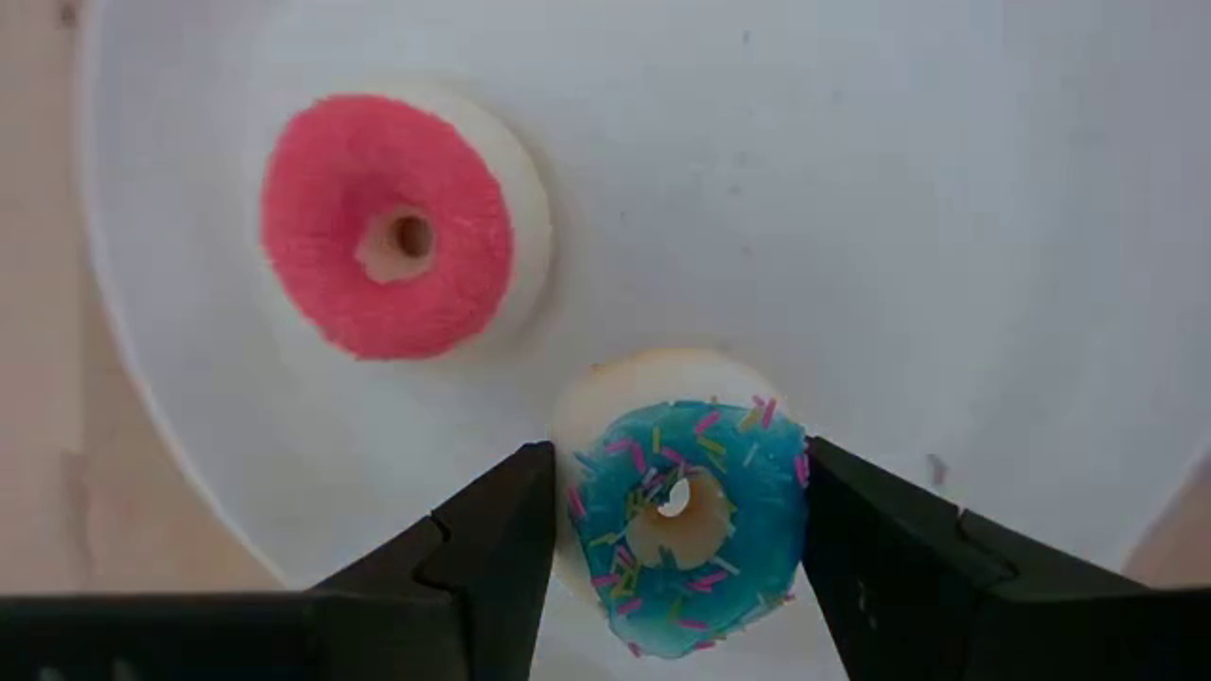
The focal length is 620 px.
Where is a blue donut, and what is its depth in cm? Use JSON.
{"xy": [716, 445], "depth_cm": 9.3}
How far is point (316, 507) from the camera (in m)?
0.119
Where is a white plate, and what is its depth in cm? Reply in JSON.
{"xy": [877, 186], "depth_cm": 11.5}
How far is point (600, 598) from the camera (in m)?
0.097
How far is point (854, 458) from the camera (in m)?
0.093
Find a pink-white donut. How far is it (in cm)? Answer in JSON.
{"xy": [405, 218], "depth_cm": 10.6}
